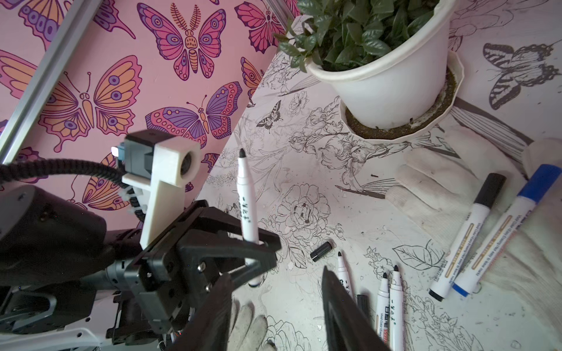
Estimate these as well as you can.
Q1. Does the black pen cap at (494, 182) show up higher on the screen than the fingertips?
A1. Yes.

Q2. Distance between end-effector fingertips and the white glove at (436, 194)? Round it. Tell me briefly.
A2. About 9 in straight-line.

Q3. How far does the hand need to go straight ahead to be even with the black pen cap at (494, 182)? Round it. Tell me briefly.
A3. 5 in forward.

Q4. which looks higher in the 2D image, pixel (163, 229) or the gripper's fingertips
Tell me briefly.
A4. In the 2D image, pixel (163, 229) appears higher than the gripper's fingertips.

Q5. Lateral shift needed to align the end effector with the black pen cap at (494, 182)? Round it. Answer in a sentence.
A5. My estimate is 9 in right.

